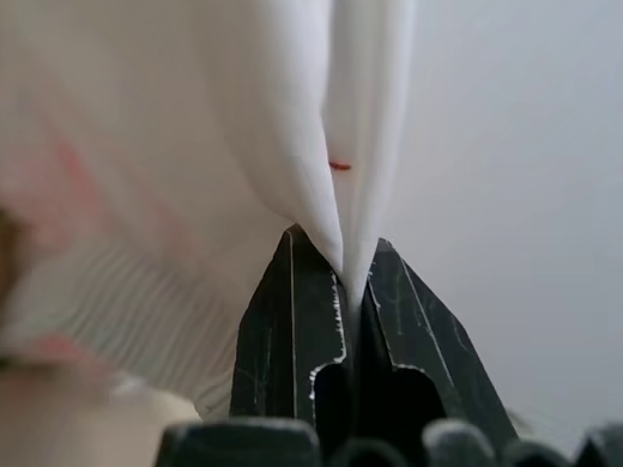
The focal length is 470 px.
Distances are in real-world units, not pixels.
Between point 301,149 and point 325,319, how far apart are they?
2.4 centimetres

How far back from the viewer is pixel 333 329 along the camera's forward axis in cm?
6.4

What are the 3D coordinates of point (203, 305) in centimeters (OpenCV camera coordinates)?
(-2.6, 1.7, 11.2)

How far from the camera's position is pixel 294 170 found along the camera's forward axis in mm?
70

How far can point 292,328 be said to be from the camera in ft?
0.205

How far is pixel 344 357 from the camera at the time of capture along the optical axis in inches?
2.41

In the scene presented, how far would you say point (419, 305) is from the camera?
0.220 ft

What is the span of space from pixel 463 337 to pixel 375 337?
0.46 inches

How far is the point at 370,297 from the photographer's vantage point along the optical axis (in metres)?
0.068

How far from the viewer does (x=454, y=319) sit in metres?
0.067

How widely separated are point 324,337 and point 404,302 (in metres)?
0.013

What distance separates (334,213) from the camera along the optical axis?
0.232 ft

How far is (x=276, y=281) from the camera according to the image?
0.227 feet

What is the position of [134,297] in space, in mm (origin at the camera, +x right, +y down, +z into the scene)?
(-44, 16, 116)

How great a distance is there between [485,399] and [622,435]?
14 millimetres

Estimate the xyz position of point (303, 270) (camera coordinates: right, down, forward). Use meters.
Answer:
(-0.001, 0.005, 0.069)

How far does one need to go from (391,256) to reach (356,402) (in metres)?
0.021
